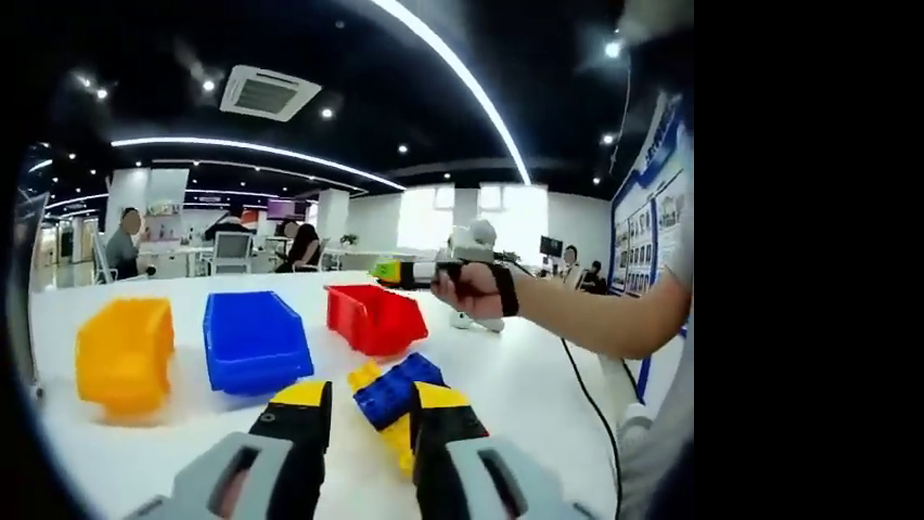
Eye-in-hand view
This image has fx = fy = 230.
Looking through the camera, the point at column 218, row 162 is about 3.5 m away.
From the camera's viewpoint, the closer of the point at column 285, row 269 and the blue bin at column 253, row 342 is the blue bin at column 253, row 342.
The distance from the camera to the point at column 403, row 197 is 5.5 m.
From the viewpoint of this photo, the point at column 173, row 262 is 2.1 m away.
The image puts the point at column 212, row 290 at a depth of 0.6 m.
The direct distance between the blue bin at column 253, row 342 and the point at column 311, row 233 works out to 2.4 m.
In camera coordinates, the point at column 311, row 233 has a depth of 2.5 m.
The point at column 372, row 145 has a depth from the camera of 3.5 m.
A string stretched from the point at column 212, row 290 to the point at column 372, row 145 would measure 3.8 m.
